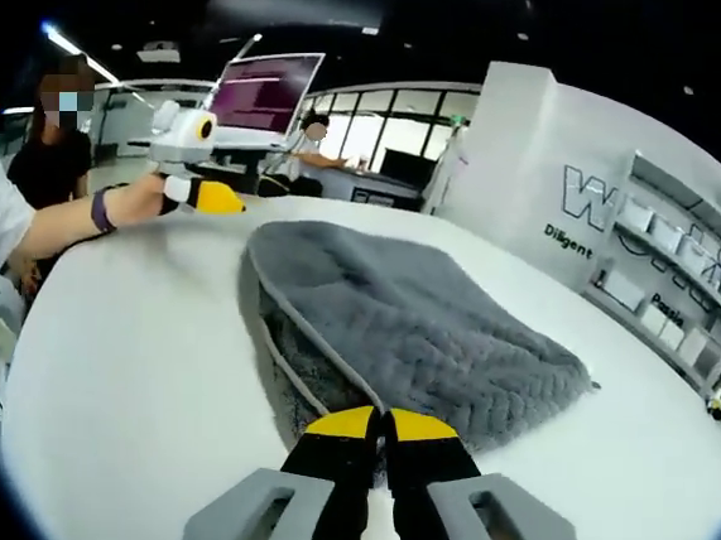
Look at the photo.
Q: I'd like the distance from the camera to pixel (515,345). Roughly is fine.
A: 24 centimeters
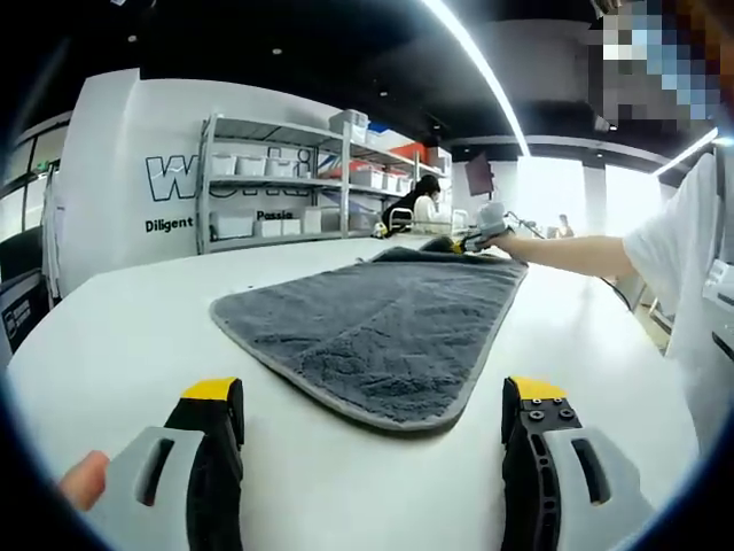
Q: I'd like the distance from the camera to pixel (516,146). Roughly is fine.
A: 465 centimeters
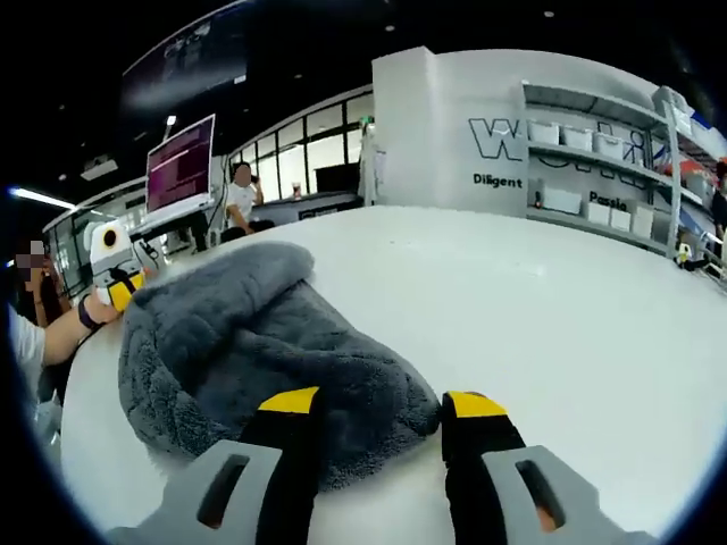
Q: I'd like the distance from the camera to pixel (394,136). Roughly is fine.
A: 231 centimeters
